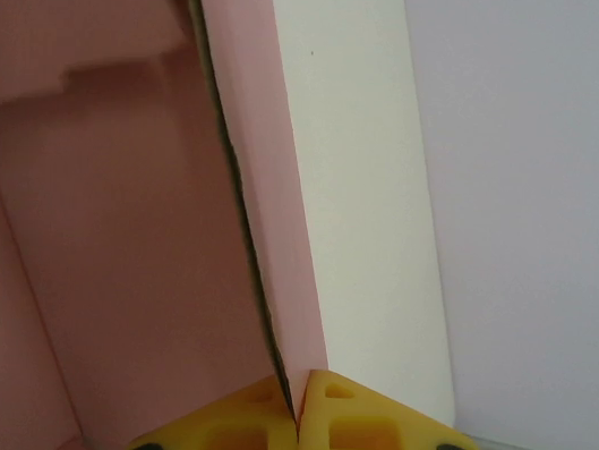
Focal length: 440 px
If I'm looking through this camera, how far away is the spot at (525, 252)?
49.6 cm.
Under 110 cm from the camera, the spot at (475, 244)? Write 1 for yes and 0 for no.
1
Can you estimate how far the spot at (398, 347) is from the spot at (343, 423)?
38.8 cm.
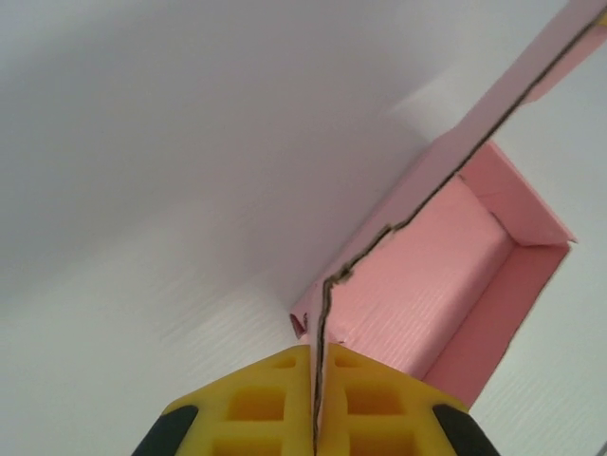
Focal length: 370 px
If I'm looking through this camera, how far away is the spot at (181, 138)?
21.1 cm.
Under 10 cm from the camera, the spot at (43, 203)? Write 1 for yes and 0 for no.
0
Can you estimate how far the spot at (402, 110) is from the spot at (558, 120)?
13.9 cm.
